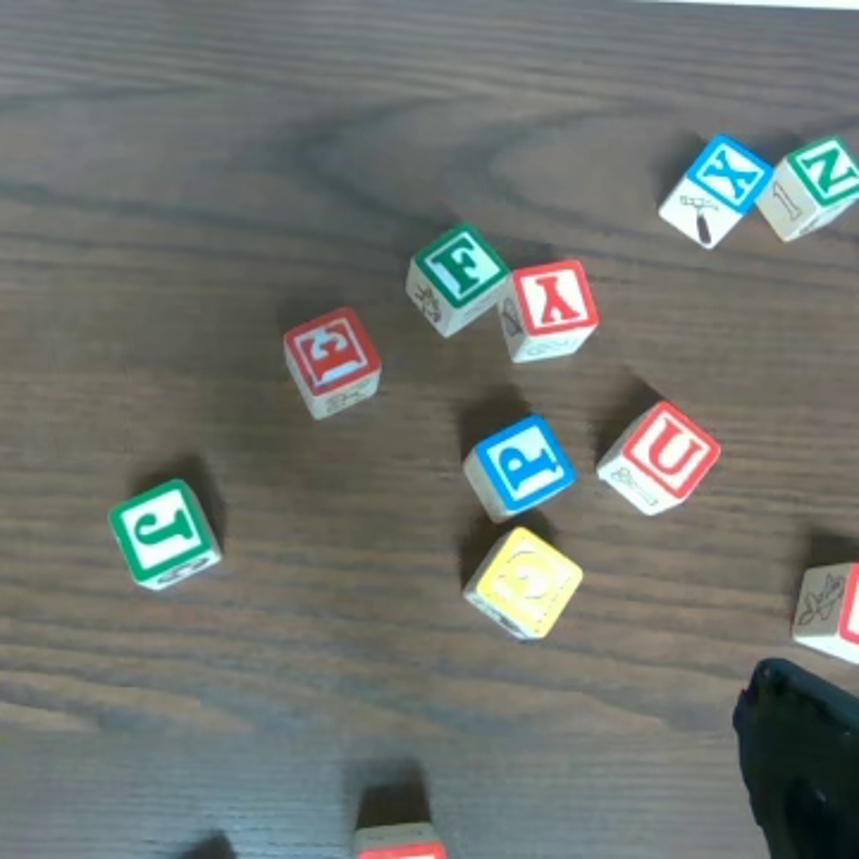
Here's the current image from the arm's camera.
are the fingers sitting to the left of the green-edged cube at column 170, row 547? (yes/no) No
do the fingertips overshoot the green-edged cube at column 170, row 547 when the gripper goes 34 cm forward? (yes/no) Yes
